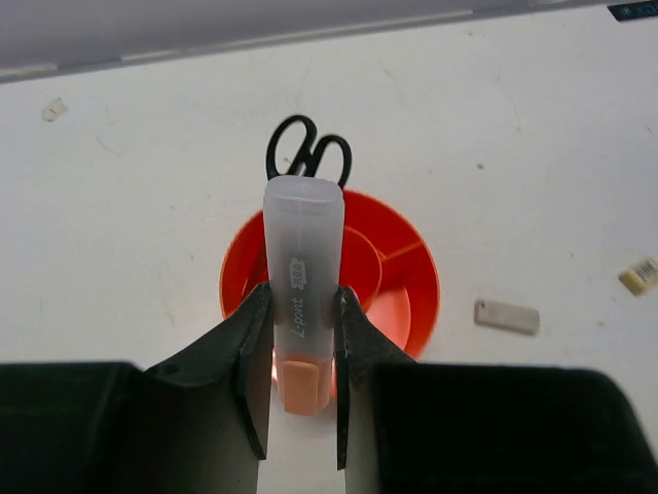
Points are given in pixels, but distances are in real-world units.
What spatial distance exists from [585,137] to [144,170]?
48.7cm

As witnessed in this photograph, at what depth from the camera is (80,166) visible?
16.33 inches

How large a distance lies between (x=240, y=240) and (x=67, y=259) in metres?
0.199

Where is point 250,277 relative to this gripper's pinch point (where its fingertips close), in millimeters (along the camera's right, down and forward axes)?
(-48, 3, 155)

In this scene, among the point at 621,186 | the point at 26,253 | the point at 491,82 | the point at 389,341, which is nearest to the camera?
the point at 389,341

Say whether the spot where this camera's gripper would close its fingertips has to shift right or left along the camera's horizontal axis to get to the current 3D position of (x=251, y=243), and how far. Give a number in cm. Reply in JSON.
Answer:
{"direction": "left", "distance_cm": 4.6}

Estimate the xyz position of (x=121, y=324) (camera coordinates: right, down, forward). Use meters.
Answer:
(-0.175, 0.065, 0.351)

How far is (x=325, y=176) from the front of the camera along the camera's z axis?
419mm

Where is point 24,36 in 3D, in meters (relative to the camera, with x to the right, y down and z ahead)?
(-0.335, -0.241, 0.450)

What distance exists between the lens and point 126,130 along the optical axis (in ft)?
1.428

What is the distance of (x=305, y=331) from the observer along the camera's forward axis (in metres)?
0.147

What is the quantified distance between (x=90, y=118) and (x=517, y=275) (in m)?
0.475

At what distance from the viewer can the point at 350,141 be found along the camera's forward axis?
1.441 feet

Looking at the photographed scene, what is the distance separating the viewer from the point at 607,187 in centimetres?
42.8

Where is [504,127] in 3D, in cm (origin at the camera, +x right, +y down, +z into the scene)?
(20.8, -14.1, 45.5)

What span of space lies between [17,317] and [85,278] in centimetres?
6.3

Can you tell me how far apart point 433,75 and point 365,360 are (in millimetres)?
481

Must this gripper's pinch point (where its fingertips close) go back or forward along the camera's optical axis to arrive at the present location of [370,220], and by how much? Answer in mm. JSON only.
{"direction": "forward", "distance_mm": 163}

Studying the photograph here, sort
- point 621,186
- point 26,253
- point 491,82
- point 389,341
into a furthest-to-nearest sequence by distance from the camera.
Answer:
point 491,82 → point 621,186 → point 26,253 → point 389,341

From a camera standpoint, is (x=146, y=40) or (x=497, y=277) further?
(x=146, y=40)

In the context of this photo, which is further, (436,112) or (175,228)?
(436,112)

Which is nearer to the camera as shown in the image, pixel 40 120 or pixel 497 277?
pixel 497 277

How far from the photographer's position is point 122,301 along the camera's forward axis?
0.360 m

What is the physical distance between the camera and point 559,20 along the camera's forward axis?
53.1cm

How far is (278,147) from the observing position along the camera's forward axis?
1.418 feet

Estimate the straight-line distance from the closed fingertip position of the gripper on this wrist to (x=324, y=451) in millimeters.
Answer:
220

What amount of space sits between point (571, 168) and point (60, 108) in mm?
567
